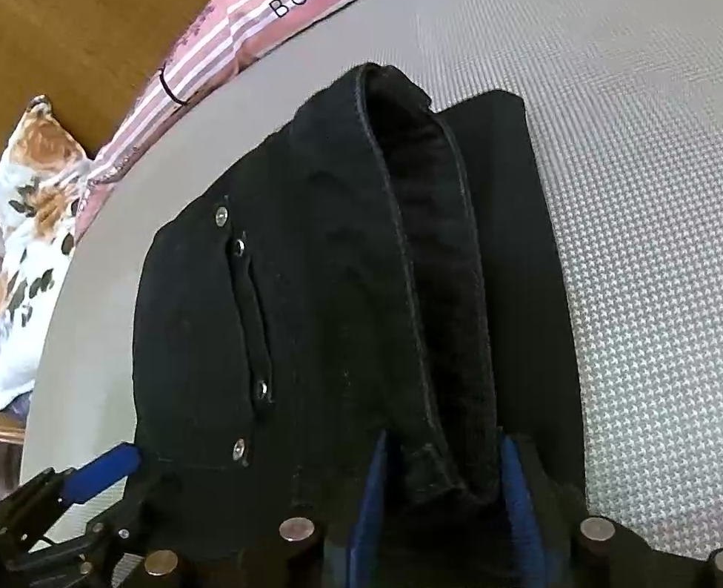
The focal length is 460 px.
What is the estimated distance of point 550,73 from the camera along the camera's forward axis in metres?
0.20

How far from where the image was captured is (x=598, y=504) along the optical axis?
108mm

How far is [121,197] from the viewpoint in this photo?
0.62m

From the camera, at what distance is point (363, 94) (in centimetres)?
15.1

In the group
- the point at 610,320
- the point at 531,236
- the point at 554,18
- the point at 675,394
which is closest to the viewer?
the point at 675,394

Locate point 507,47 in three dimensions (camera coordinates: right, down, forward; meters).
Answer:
(0.078, -0.145, 0.229)

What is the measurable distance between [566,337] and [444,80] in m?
0.18

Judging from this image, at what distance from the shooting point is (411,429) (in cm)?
11.9

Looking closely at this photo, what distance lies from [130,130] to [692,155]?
2.214 ft

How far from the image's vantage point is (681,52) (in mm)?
156

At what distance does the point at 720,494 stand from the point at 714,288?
64mm

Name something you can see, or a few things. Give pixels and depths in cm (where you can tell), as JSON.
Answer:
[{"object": "pants", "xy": [326, 297], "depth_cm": 15.7}, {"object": "floral cushion", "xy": [29, 209]}]

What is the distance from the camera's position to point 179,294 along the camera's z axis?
0.24 meters

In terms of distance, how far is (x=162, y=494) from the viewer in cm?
21.0

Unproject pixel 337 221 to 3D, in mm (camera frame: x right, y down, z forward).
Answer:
(-9, -25, 156)

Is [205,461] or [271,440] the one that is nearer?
[271,440]

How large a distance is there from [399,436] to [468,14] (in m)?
0.28

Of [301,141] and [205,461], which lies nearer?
[301,141]
